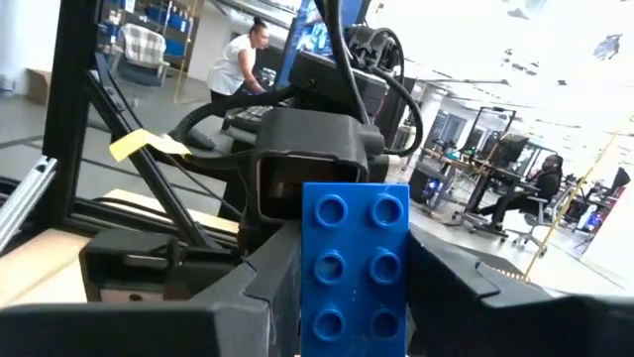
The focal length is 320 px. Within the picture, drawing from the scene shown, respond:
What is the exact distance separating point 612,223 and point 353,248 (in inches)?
234.36

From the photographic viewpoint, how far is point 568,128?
14.446 feet

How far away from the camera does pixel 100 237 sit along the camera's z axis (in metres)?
0.138

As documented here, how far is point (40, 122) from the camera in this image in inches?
125.73

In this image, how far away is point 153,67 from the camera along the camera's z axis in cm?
418.1

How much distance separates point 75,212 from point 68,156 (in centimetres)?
10.4

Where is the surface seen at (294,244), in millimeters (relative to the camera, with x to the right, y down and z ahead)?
(-7, 18, 89)

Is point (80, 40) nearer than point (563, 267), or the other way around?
point (80, 40)

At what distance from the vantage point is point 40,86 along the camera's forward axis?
3.620 m

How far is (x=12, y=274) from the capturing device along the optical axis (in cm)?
37.3

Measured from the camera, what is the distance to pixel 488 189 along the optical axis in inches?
179.24

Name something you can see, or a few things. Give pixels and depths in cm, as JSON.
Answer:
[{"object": "long blue brick", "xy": [356, 268], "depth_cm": 9.3}]

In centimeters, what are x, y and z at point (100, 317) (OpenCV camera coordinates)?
(-2.5, 1.5, 3.6)

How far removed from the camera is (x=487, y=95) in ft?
15.238

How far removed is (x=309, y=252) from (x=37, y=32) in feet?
16.278

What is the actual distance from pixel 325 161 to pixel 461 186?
16.606 feet

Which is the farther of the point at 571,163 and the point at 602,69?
the point at 571,163
